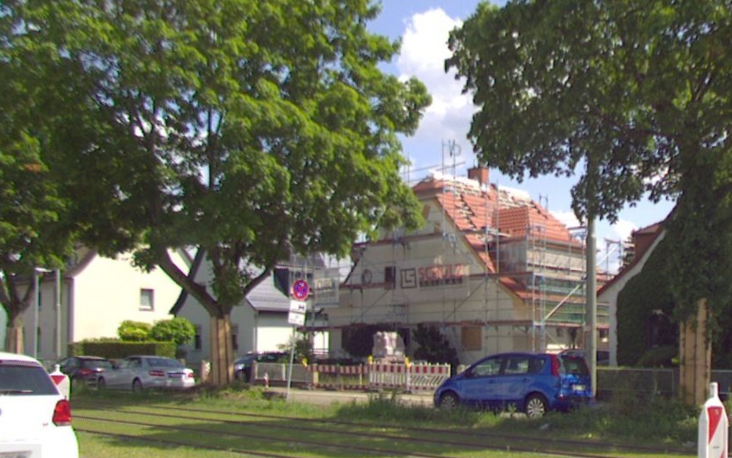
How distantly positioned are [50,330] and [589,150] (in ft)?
179

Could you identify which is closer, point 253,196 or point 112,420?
point 112,420

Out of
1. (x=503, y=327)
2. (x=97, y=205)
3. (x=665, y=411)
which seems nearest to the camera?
(x=665, y=411)

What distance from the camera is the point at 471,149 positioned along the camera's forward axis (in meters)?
18.5

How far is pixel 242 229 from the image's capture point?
25.0 m

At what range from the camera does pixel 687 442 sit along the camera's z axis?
44.4 ft

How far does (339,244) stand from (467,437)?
15.9 m

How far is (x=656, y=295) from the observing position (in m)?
31.2

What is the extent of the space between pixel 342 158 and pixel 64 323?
44.0 m

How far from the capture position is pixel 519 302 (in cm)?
3631

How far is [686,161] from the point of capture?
16226 mm

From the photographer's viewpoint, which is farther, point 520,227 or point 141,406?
point 520,227

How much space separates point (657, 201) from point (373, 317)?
2391 cm

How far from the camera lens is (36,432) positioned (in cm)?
714

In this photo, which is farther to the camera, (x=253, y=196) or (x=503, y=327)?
(x=503, y=327)

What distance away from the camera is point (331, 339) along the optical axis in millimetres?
45729

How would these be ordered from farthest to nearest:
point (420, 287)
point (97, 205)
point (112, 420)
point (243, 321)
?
point (243, 321)
point (420, 287)
point (97, 205)
point (112, 420)

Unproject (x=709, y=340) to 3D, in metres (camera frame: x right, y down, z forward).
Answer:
(6.49, 2.00, 15.55)

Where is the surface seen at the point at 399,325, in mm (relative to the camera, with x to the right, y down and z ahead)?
(1681, 4514, 41892)

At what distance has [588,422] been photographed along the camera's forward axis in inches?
605

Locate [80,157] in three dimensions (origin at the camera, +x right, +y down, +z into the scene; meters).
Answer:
(-7.97, -1.88, 26.44)

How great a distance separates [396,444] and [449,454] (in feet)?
6.01

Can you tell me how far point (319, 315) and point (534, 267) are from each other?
13.8 meters
